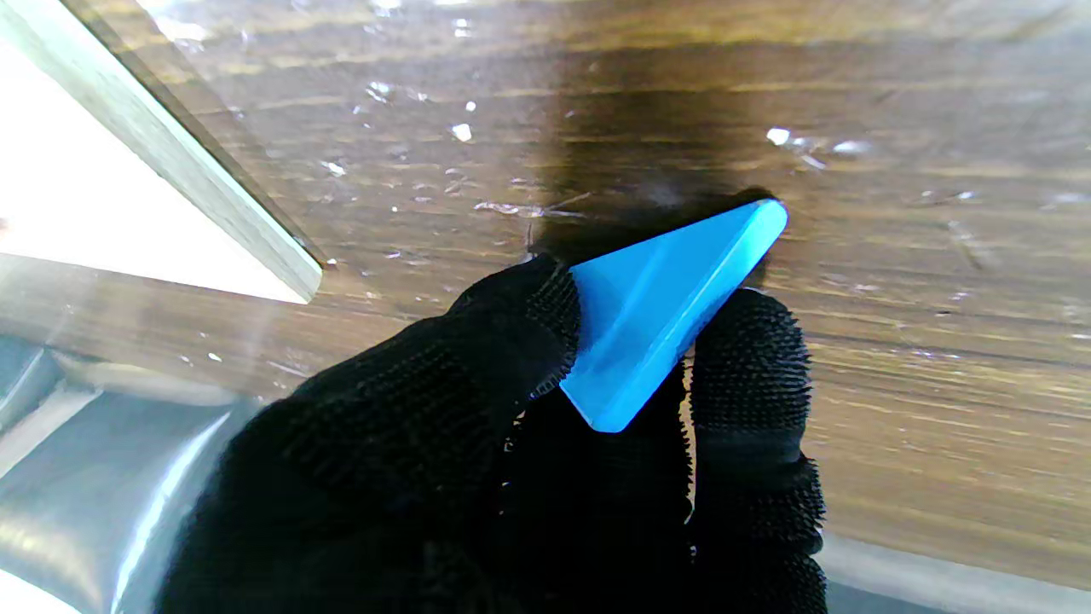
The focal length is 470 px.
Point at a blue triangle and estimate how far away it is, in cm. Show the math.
Pixel: (657, 286)
Edges: (609, 254), (701, 327)
Span in pixels = sqrt((701 - 609)^2 + (327 - 254)^2) = 117 px
Physical span ≈ 2.3 cm
Depth = focal length * physical span / span in pixels = 470 * 2.3 / 117 = 9.2 cm
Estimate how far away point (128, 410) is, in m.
0.521
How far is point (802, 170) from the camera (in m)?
0.062
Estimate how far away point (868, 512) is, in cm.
22.5
